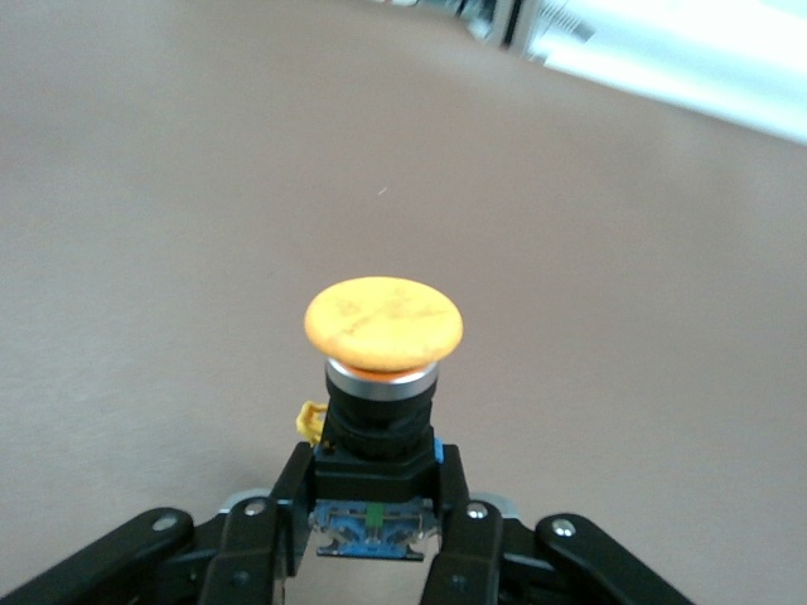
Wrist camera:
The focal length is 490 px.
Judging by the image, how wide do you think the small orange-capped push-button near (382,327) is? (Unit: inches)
Something like 1.5 inches.
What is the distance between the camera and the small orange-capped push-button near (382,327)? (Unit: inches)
It's 4.5 inches away.
